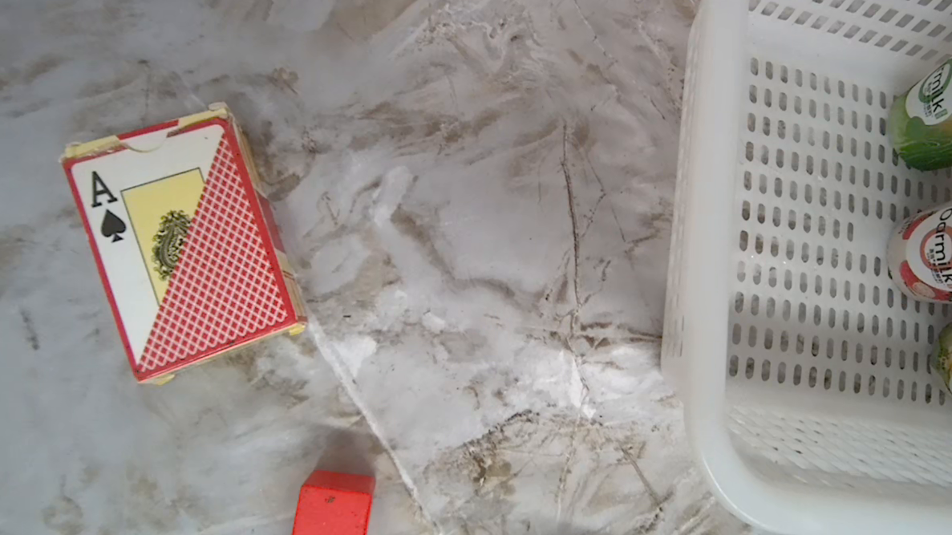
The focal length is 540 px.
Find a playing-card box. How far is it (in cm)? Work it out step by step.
Position in the image: (195, 270)
Endpoints: (147, 127), (222, 352)
Size in the image = √((222 - 147)² + (352 - 127)²) = 237 px
Real size ≈ 9.2 cm
Depth = focal length · real size / size in the image = 540 · 9.2 / 237 = 21.0 cm
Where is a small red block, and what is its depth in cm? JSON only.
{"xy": [329, 534], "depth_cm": 21.2}
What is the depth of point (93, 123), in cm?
23.6
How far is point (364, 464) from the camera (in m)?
0.244
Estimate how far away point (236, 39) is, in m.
0.252
